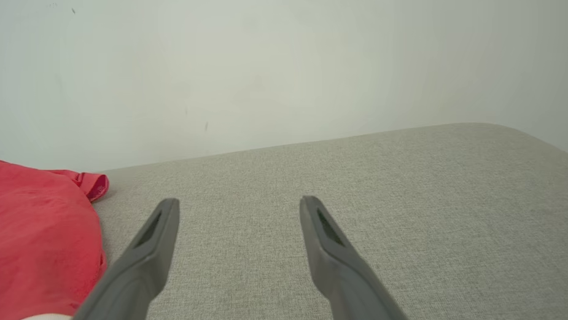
### Camera distance of the spot at (57, 18)? Use metres.
0.527 m.

### What's the camera depth reading for the spot at (10, 203)? Use metres.
0.262 m.

### Which one is more distant from the lens: the spot at (166, 81) or the spot at (120, 317)?
The spot at (166, 81).

